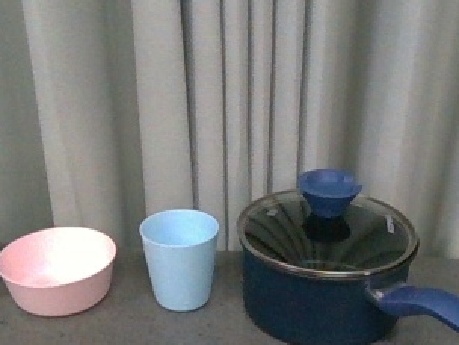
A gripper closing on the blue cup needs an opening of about 6 cm.
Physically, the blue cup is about 11 cm in length.
